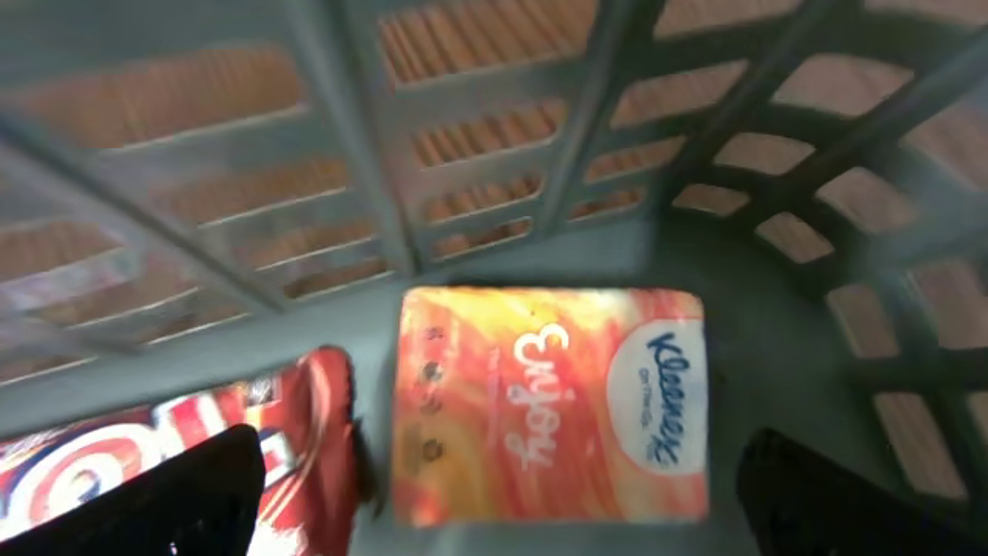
Suppose the orange Kleenex pack at 548,405 and the red-white packet at 317,444 switched positions. On which side of the orange Kleenex pack at 548,405 would the red-white packet at 317,444 then be, left or right?
Answer: right
If a plate must go to the left of both the orange Kleenex pack at 548,405 and the red-white packet at 317,444 in the image, which one must it go beside, the orange Kleenex pack at 548,405 or the red-white packet at 317,444?
Answer: the red-white packet
